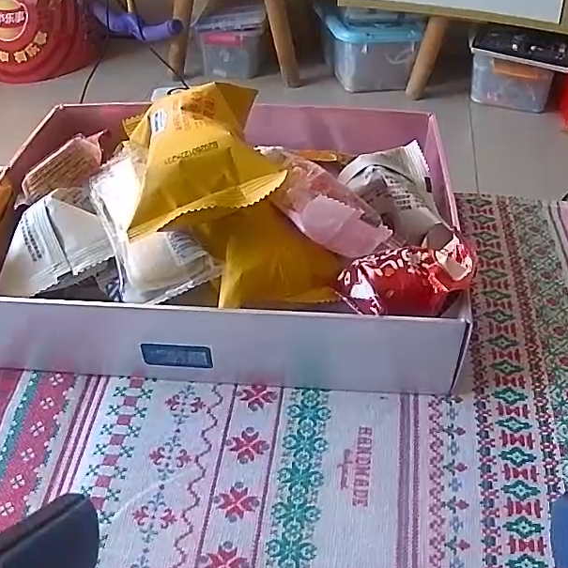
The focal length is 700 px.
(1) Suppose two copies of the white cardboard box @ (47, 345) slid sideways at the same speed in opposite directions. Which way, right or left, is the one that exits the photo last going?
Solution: Right
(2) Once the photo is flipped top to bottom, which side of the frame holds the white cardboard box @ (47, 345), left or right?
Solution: Left
